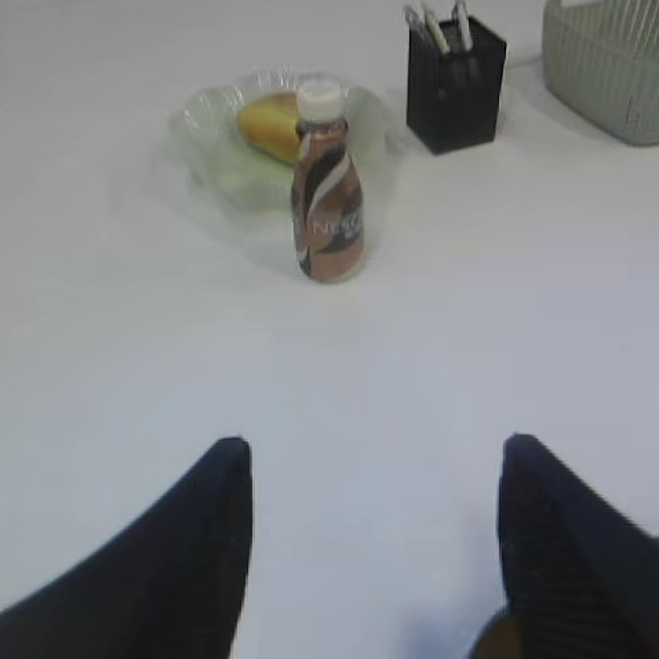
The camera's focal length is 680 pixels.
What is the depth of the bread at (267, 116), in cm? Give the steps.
Actual size ≈ 5.5 cm
Opposite edges: (266, 96), (269, 153)
Apparent size = √((269 - 266)² + (153 - 96)²) = 57 px
Distance from the camera = focal length · actual size / apparent size = 680 · 5.5 / 57 = 65.6 cm
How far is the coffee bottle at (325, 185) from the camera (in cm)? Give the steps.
Actual size ≈ 15.9 cm
Opposite edges: (322, 80), (329, 280)
Apparent size = √((329 - 322)² + (280 - 80)²) = 200 px
Distance from the camera = focal length · actual size / apparent size = 680 · 15.9 / 200 = 54.1 cm
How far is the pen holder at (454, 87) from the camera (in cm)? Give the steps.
Actual size ≈ 9.4 cm
Opposite edges: (409, 84), (501, 87)
Apparent size = √((501 - 409)² + (87 - 84)²) = 92 px
Distance from the camera = focal length · actual size / apparent size = 680 · 9.4 / 92 = 69.5 cm
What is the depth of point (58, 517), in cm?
41.8
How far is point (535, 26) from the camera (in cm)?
91.8
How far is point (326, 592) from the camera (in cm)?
38.3
